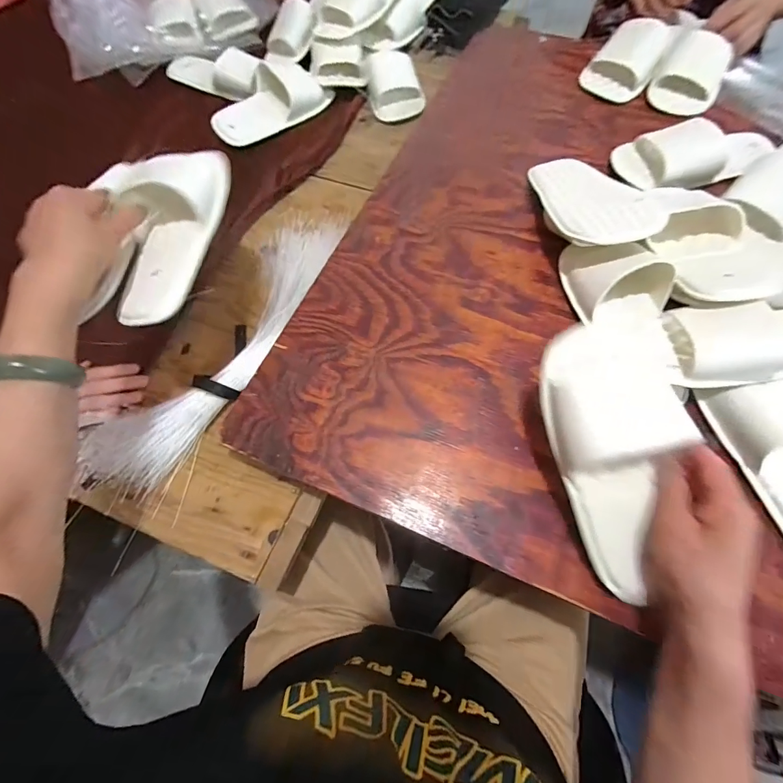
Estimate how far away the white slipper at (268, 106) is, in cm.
69.5
